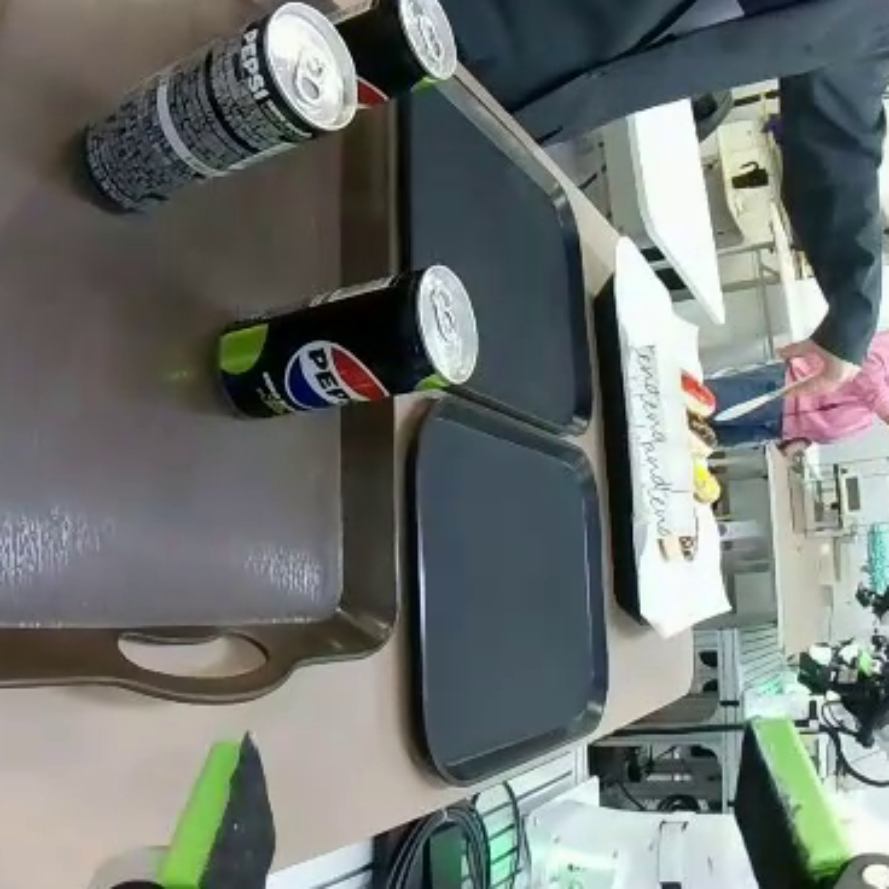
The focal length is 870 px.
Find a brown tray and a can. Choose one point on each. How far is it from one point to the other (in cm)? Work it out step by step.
Brown tray: at (97, 506), depth ≈ 33.1 cm
Can: at (382, 339), depth ≈ 34.8 cm
Gap in the image plane ≈ 13.4 cm
Depth gap = 34.8 - 33.1 = 1.7 cm
Total distance = √(gap in the image plane² + depth gap²) = √(13.4² + 1.7²) = 13.5 cm
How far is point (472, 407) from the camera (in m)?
0.636
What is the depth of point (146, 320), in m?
0.360
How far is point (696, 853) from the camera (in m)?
1.022
